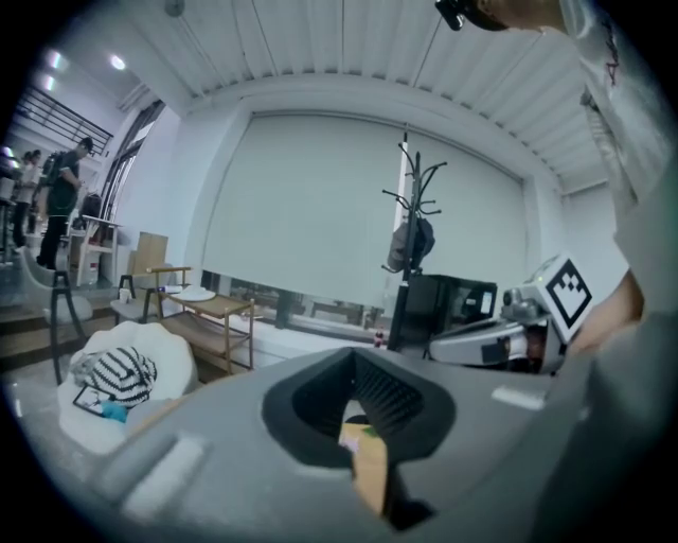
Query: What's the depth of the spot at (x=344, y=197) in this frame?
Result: roughly 1.28 m
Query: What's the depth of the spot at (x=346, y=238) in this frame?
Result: roughly 1.28 m
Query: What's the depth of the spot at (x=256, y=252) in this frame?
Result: roughly 1.26 m
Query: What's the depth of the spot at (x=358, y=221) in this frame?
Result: roughly 1.28 m
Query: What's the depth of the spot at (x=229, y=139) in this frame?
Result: roughly 1.16 m
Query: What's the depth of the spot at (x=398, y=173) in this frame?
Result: roughly 1.30 m
